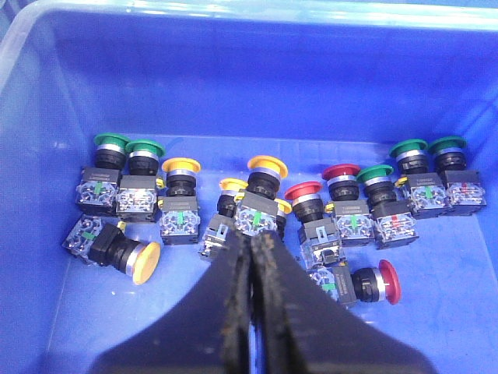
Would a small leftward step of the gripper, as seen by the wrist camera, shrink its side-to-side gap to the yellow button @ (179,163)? yes
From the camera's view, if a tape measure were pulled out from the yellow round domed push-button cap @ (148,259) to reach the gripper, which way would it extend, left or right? right
